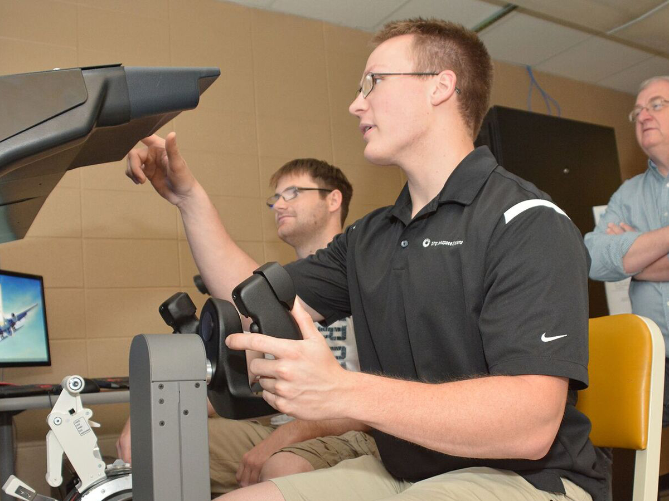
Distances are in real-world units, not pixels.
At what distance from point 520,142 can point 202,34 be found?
1806 mm

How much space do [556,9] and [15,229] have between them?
3.59 metres

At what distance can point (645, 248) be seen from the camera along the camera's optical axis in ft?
7.31

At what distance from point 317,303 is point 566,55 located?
390 centimetres

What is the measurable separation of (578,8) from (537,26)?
42cm

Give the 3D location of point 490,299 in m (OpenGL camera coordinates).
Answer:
(0.26, -0.08, -1.08)

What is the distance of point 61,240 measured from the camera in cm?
307

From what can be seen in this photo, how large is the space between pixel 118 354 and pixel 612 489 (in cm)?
238

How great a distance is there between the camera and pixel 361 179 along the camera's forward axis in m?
4.05

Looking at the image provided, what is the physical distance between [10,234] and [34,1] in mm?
2591

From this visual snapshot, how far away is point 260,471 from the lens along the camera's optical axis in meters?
1.78

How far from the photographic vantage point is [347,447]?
5.67 ft

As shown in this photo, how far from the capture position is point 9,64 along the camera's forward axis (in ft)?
10.1

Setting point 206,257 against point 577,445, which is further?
point 206,257

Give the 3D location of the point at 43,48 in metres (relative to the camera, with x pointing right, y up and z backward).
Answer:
(-1.39, 0.97, -3.17)

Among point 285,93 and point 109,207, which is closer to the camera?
point 109,207

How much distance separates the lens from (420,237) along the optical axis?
52.1 inches

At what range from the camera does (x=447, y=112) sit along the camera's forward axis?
151 centimetres

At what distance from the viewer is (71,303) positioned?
10.1 ft

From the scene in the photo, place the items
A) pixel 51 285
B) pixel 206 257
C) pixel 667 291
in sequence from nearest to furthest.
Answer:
1. pixel 206 257
2. pixel 667 291
3. pixel 51 285

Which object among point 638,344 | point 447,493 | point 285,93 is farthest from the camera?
point 285,93

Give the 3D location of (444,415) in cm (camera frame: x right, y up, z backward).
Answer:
(16, -23, -92)

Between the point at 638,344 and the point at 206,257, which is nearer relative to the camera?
the point at 638,344
